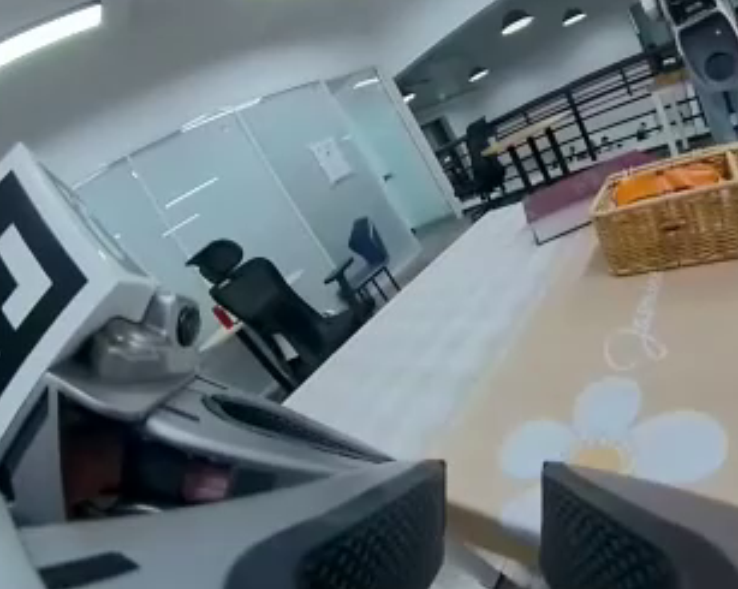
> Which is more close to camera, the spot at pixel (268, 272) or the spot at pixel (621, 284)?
The spot at pixel (621, 284)
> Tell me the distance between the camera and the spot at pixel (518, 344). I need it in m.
Roughly 0.39 meters
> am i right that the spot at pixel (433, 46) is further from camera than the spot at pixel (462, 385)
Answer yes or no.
Yes
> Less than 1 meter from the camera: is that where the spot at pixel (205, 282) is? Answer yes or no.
No
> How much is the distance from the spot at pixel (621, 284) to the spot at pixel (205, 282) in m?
Roughly 3.31 meters
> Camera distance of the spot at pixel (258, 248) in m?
Roughly 3.50 meters
